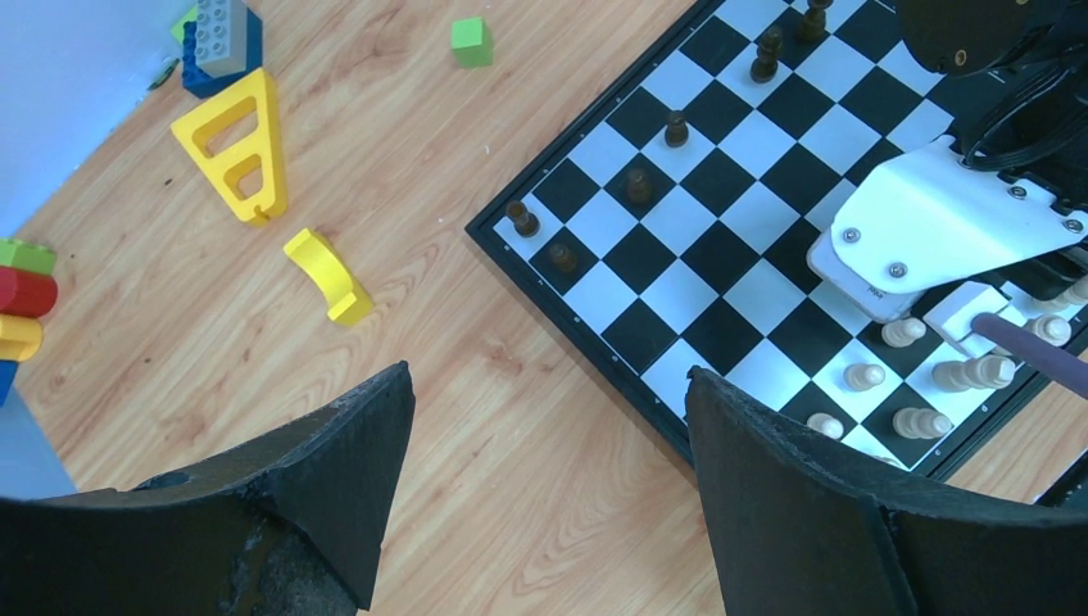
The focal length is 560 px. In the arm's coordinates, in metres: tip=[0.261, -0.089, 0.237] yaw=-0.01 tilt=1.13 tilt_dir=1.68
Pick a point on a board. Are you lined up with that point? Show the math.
Board: pixel (689, 291)
Where the gripper would land if it went straight down: (632, 414)
Gap right in the image ~ 0.039 m
Gap up in the image ~ 0.075 m
Image right, in the arm's axes = (cos(yaw), sin(yaw)) = (cos(-0.01), sin(-0.01)) = (1.000, -0.010)
Image up, in the arm's axes = (-sin(yaw), cos(yaw)) = (0.010, 1.000)
Move = gap right * image right + gap up * image up = 0.039 * (1.000, -0.010) + 0.075 * (0.010, 1.000) = (0.040, 0.075) m
Target = tip + move = (0.261, -0.089) + (0.040, 0.075) = (0.301, -0.014) m
Length of the move = sqrt(0.040**2 + 0.075**2) = 0.085 m
Lined up (within 0.02 m)? 0.085 >= 0.02, so no
